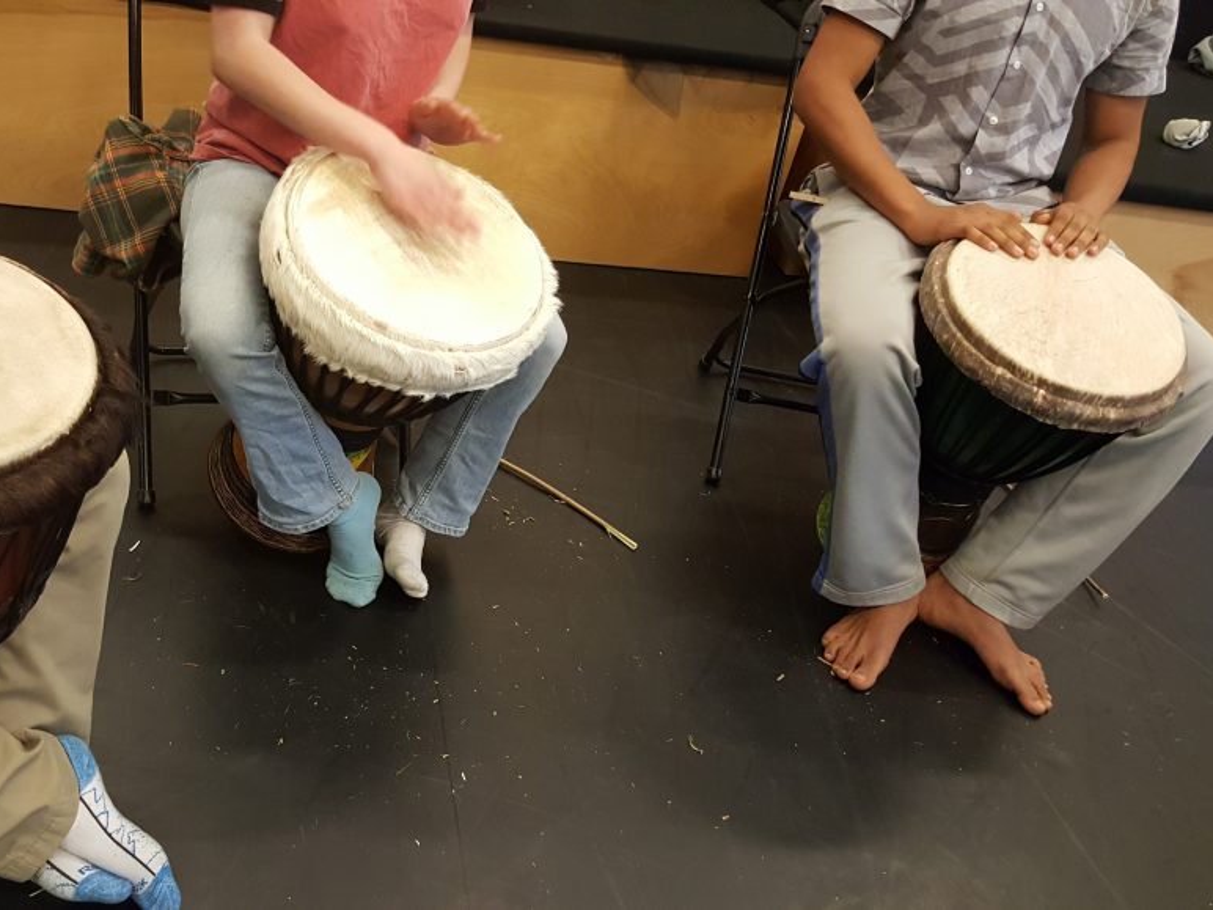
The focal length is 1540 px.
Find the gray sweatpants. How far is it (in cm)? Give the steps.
Pixel: (890, 439)
Endpoints: (813, 316), (1110, 552)
Span in pixels = sqrt((1110 - 813)^2 + (552 - 316)^2) = 379 px
True span ≈ 44.1 cm
Depth = focal length * true span / span in pixels = 1540 * 44.1 / 379 = 179.2 cm
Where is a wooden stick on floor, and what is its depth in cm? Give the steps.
Pixel: (566, 500)
Endpoints: (502, 461), (635, 546)
Span in pixels = sqrt((635 - 502)^2 + (546 - 461)^2) = 158 px
True span ≈ 21.1 cm
Depth = focal length * true span / span in pixels = 1540 * 21.1 / 158 = 205.7 cm
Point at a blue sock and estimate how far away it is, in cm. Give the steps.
Pixel: (355, 547)
Endpoints: (349, 604), (363, 475)
Span in pixels = sqrt((363 - 349)^2 + (604 - 475)^2) = 130 px
True span ≈ 15.0 cm
Depth = focal length * true span / span in pixels = 1540 * 15.0 / 130 = 177.7 cm
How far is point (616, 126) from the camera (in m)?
2.453
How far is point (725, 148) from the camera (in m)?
2.492
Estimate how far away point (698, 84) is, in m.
2.416
